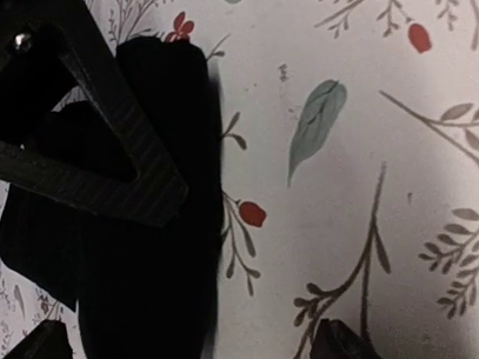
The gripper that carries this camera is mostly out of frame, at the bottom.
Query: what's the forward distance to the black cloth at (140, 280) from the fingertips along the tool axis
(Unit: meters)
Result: 0.020m.
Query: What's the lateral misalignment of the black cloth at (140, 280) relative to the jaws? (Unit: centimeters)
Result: Left: 1.5cm.
